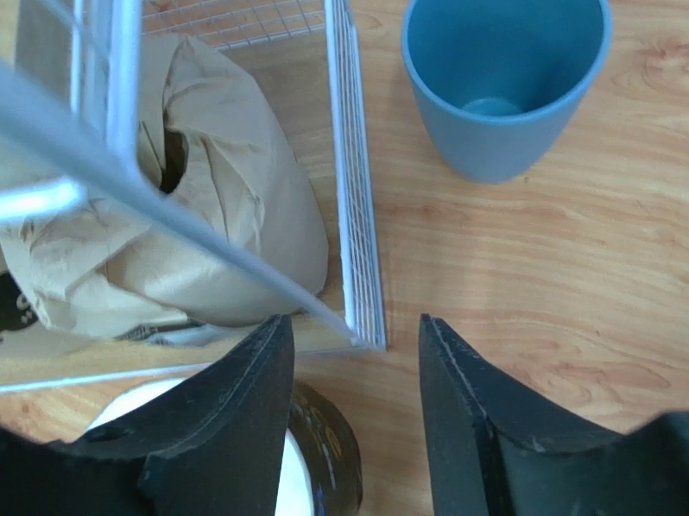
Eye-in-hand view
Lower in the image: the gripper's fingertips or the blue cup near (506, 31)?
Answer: The gripper's fingertips are lower in the image.
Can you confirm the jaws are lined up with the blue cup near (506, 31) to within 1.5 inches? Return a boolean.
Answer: False
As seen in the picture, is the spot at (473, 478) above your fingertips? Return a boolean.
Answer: False.
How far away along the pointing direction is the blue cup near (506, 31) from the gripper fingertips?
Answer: I'd say 168 millimeters.
